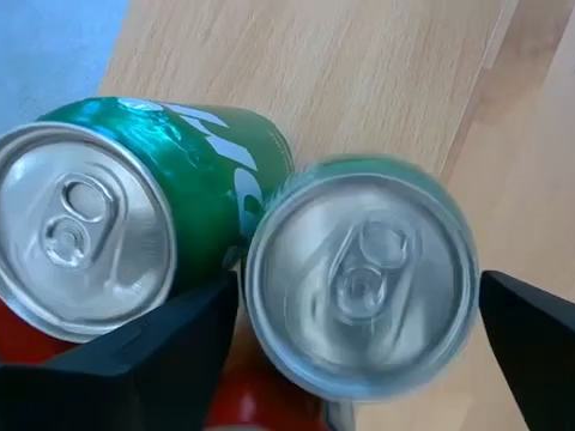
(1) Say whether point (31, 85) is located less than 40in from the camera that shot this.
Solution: no
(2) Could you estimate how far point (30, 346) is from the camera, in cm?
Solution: 11.2cm
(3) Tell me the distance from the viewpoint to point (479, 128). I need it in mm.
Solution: 340mm
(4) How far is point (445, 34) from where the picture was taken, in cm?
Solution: 20.3cm
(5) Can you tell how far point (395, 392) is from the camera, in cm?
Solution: 8.8cm
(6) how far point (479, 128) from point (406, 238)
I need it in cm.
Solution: 30.5cm
